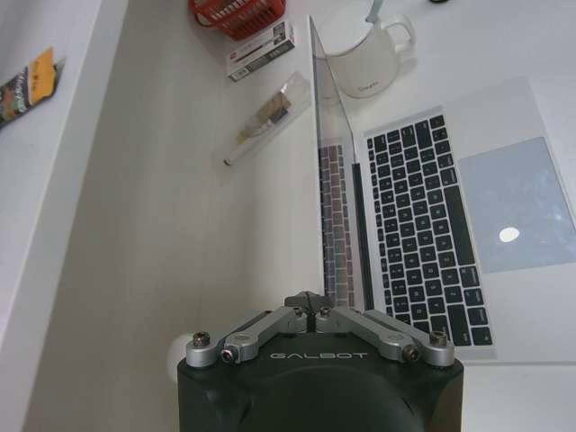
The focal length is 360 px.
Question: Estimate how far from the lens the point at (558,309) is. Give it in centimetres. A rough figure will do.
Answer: 32 centimetres

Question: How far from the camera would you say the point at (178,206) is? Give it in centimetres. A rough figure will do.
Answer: 58 centimetres

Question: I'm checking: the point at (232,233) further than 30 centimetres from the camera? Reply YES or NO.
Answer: YES

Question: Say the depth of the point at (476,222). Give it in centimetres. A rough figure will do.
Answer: 38 centimetres

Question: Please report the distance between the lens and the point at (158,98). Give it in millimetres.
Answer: 586 millimetres

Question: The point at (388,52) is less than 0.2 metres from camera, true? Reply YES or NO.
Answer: NO

